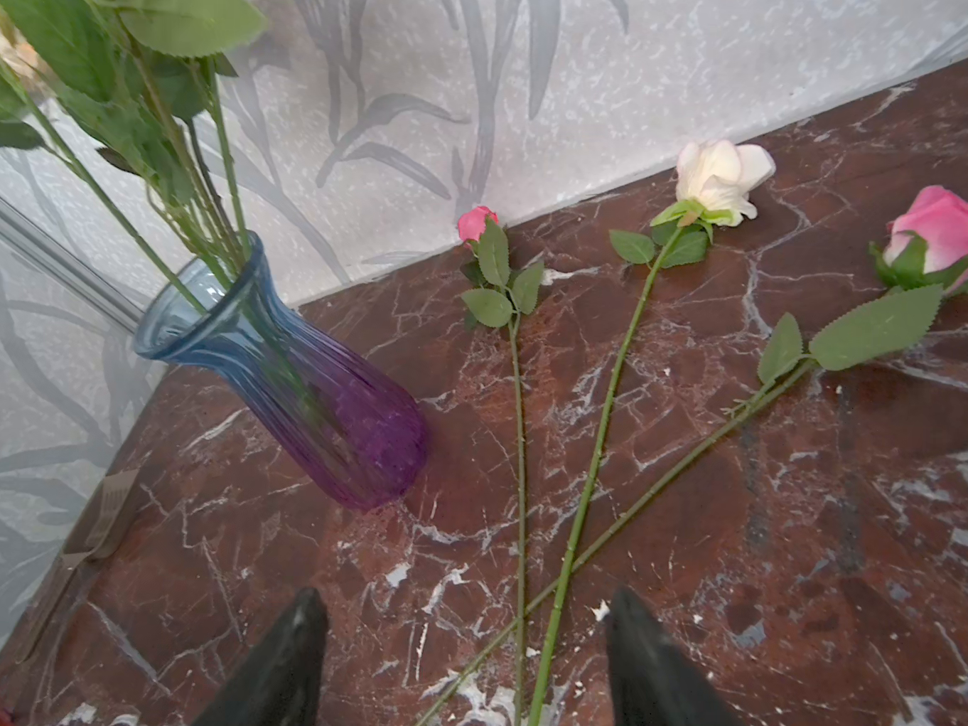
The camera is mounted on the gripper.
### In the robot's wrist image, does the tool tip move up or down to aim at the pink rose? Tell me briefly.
It has to go up to point at the pink rose.

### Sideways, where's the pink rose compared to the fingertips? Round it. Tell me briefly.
For the pink rose: 0.30 meters to the right.

